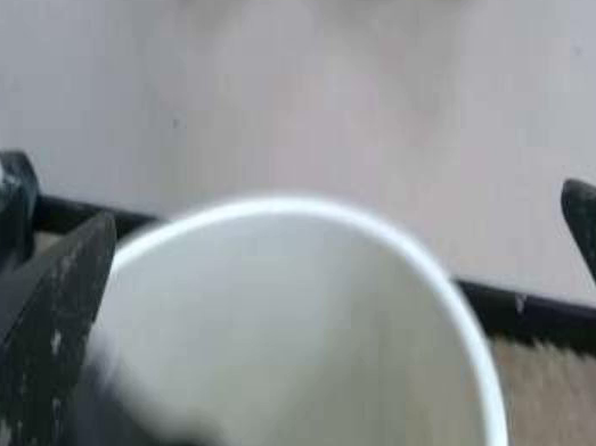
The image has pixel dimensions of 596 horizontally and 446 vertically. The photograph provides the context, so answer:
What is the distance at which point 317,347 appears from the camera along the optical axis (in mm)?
390

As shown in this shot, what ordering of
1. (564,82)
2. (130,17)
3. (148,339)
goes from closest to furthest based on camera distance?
1. (148,339)
2. (564,82)
3. (130,17)

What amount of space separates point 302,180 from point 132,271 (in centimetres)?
30.4

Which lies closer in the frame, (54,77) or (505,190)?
(505,190)

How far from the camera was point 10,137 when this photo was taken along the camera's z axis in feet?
2.521

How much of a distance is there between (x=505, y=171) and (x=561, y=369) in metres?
0.178

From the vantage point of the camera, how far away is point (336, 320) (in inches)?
14.76

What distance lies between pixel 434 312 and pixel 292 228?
10.1 cm

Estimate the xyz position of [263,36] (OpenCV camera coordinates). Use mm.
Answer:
(-35, -143, 556)

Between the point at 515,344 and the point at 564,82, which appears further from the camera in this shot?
the point at 515,344

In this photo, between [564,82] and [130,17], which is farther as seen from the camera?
[130,17]

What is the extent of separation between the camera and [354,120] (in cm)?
56.5

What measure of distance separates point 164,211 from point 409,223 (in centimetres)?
32.3

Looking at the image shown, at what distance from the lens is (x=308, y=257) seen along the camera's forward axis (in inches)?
14.47

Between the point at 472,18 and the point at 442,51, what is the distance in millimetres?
35

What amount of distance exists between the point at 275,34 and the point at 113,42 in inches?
8.08

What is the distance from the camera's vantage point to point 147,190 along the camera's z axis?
2.377ft

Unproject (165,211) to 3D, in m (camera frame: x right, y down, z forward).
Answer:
(-0.174, -0.013, 0.731)

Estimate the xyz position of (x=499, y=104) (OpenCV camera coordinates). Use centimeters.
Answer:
(18.6, -8.3, 50.3)

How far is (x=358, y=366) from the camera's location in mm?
376

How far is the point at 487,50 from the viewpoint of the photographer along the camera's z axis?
0.484 meters

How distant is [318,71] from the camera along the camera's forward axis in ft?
1.817

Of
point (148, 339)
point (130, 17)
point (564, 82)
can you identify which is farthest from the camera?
point (130, 17)
